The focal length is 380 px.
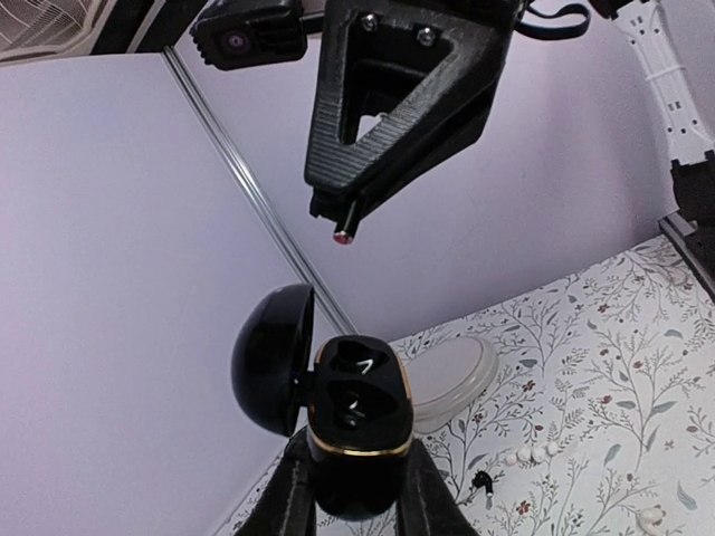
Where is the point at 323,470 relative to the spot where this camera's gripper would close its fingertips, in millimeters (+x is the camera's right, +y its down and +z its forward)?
(-6, -12, -29)

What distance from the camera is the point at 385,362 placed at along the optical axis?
9.1 cm

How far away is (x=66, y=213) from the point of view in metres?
0.530

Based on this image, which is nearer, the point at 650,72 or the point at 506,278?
the point at 650,72

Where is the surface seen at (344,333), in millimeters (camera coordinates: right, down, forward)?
(-23, 172, 924)

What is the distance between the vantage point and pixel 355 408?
2.84 inches

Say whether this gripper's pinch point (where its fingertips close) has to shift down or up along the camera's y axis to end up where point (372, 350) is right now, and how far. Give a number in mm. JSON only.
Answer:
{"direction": "up", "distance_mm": 30}

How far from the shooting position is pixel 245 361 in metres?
0.073

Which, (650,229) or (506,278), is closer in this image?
(650,229)

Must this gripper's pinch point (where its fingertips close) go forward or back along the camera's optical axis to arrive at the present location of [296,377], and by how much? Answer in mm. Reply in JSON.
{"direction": "back", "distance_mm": 19}

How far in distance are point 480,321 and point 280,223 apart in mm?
507

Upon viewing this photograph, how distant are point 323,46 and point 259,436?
68.7cm

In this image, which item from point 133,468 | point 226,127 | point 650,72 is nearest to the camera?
point 650,72

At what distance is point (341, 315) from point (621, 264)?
63.3 centimetres

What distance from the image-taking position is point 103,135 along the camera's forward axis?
0.628m

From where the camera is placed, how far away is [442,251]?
2.446ft

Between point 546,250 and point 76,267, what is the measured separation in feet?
2.719

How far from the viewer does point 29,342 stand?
41.7 centimetres

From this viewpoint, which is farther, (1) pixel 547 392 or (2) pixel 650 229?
(2) pixel 650 229

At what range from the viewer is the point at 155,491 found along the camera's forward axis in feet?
1.529

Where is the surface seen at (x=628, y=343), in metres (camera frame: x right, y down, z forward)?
(0.325, 0.095, 0.364)

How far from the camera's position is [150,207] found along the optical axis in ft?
2.192

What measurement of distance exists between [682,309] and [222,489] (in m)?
0.731

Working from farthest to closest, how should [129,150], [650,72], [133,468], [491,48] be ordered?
[129,150]
[133,468]
[650,72]
[491,48]

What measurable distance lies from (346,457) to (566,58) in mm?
674

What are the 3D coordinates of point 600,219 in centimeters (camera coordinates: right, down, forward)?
(43.8, -7.8, 57.9)

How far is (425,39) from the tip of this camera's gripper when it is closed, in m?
0.130
